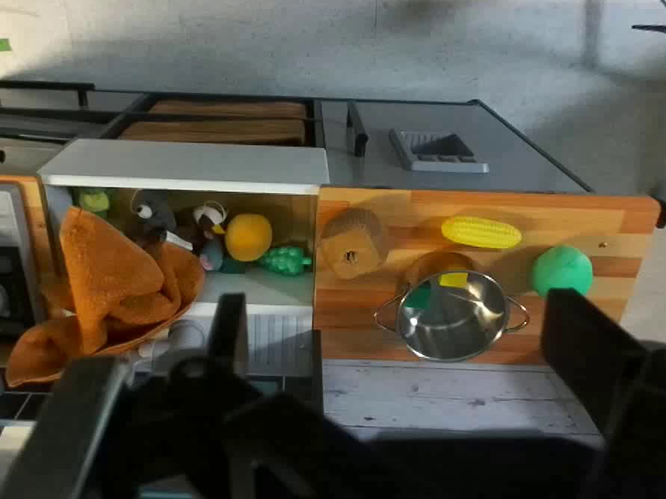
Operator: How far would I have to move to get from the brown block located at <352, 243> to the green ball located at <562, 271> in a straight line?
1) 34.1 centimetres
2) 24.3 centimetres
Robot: 2
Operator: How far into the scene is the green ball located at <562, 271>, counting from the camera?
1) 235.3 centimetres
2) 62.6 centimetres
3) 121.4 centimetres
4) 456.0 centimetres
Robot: 2
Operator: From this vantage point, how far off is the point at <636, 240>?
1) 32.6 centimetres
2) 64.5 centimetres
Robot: 2
